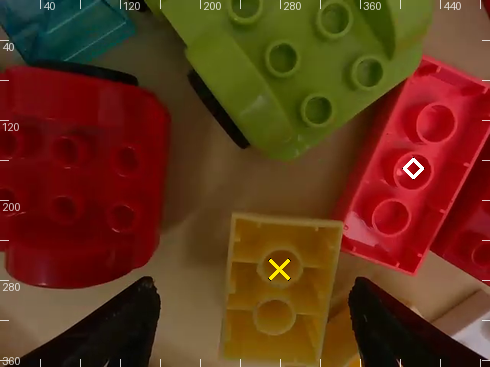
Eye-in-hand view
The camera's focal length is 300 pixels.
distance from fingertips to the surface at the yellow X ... 13 millimeters
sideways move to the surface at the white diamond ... right 54 millimeters
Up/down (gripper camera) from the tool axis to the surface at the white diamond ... up
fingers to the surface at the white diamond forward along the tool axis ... 23 millimeters
